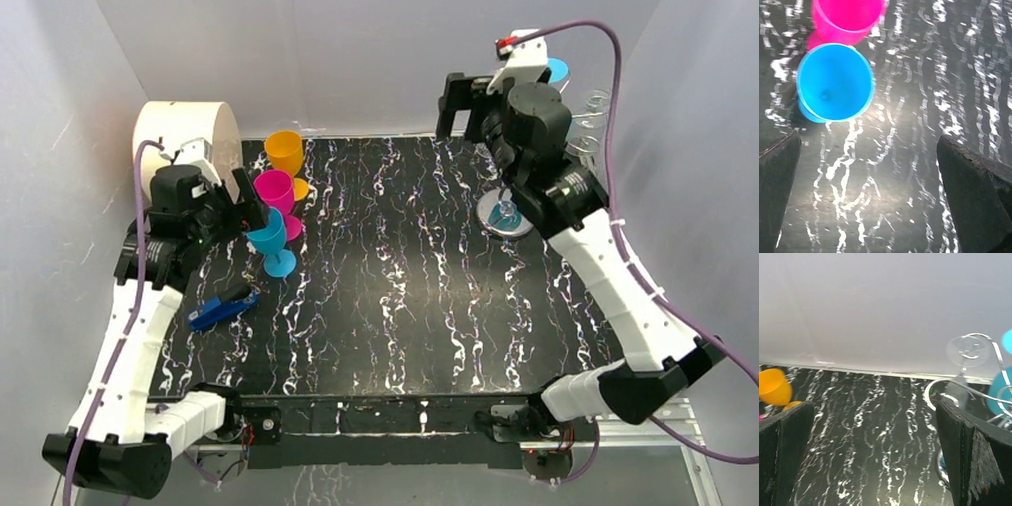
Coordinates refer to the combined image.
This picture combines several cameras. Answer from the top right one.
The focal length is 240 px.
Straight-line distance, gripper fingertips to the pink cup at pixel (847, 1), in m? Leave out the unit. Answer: 0.242
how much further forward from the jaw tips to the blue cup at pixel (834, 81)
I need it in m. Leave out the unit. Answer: 0.161
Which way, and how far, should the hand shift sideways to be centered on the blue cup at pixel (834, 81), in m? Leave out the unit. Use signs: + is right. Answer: -0.049
